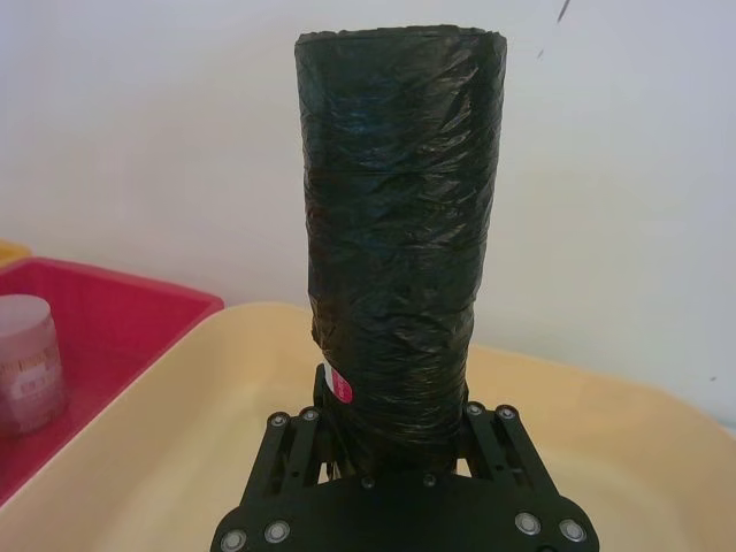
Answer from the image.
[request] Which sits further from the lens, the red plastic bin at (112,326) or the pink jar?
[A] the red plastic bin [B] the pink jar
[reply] [A]
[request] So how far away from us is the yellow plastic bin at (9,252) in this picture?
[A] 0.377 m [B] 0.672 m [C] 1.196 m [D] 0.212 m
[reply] [A]
